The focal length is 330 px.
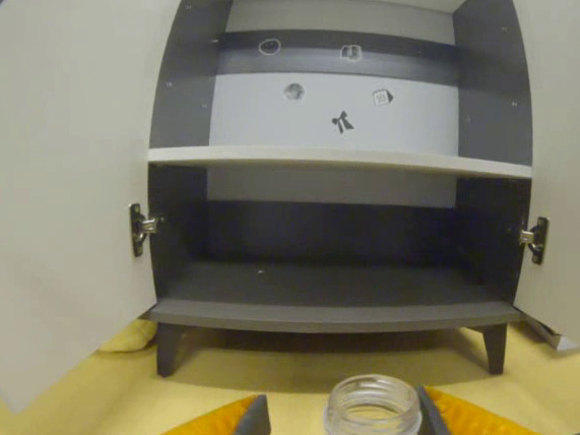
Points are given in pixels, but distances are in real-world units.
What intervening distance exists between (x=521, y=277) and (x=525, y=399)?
21.5 cm

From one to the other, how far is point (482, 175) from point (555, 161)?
0.105 metres

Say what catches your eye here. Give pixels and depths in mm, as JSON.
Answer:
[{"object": "counter", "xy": [97, 401], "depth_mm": 336}]

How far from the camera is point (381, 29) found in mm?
581

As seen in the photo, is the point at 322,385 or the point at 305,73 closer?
the point at 322,385

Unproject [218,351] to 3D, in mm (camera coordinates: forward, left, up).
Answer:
(501, 128, -253)

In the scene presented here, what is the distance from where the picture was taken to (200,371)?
17.41 inches

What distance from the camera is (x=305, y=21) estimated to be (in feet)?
1.938

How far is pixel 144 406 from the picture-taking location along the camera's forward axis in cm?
34.6

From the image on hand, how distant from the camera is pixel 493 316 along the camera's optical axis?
1.140 ft

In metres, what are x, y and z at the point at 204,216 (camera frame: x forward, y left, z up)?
(0.612, 0.165, 0.002)

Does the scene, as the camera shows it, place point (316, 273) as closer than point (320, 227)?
Yes

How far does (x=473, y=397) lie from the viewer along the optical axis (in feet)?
1.107

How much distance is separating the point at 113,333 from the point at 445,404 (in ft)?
1.033

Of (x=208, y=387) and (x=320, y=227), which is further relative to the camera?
(x=320, y=227)

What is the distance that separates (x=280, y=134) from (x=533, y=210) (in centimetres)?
47.8

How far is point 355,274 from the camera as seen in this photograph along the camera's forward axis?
0.533m

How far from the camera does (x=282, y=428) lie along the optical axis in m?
0.324
